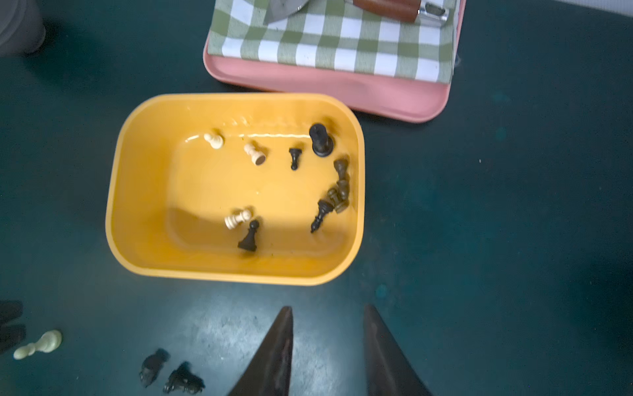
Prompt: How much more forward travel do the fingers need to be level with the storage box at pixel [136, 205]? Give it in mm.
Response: 142 millimetres

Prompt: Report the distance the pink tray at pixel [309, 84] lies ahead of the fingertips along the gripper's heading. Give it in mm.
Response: 248 millimetres

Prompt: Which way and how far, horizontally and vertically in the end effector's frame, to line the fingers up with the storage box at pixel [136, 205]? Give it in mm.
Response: left: 198 millimetres and down: 28 millimetres

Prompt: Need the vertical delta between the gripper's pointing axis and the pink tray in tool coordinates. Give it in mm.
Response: up: 78 millimetres

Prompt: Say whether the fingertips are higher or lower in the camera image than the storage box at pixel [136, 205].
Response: lower

